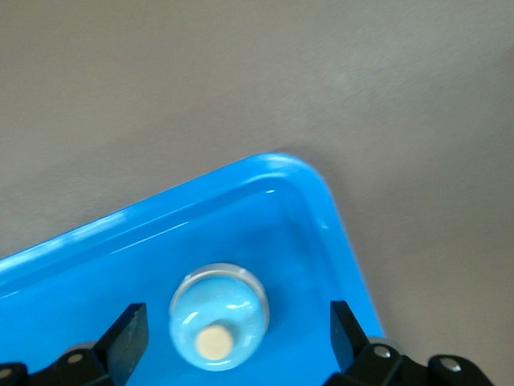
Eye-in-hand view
Which way should I jog the tool to line it up with the blue tray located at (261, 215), left or right?

right

Along the gripper's pointing direction, would the blue tray lie beyond a 1.4 inches advance? (yes/no)

Yes

